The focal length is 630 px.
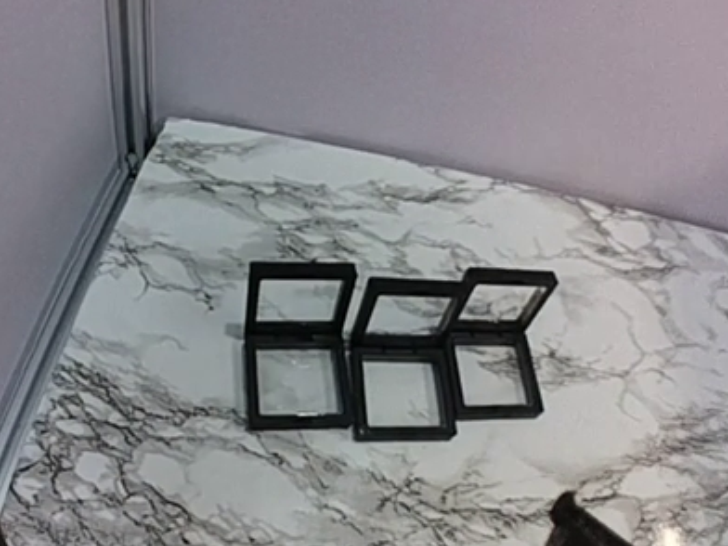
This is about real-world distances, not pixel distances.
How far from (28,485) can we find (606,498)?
0.392m

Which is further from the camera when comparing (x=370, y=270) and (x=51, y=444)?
(x=370, y=270)

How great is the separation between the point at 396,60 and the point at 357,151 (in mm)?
103

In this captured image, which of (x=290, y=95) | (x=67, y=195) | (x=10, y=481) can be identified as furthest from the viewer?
(x=290, y=95)

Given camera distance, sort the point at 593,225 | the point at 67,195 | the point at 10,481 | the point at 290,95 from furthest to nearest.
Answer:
the point at 593,225, the point at 290,95, the point at 67,195, the point at 10,481

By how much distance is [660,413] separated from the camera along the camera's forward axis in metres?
0.476

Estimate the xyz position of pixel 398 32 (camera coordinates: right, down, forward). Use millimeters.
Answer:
(32, -199, 501)

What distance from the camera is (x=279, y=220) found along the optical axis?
52.2 cm

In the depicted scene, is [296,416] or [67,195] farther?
[67,195]

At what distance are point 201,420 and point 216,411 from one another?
0.012 meters

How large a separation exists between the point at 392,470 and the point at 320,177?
272 millimetres

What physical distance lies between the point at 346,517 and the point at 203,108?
1.285 ft

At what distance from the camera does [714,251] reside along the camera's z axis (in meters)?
0.615

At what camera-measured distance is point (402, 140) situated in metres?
0.588

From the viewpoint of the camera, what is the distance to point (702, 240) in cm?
62.2

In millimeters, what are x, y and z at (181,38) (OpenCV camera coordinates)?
(-158, -207, 513)

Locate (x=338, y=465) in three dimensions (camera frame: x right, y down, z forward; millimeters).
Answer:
(-14, 125, 401)

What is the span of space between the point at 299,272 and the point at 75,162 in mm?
225

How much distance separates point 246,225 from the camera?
51.1 centimetres

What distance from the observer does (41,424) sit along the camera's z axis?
0.369m

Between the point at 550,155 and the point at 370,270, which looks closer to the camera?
the point at 370,270

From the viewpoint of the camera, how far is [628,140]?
564mm

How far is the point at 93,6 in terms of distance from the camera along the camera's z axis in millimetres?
436
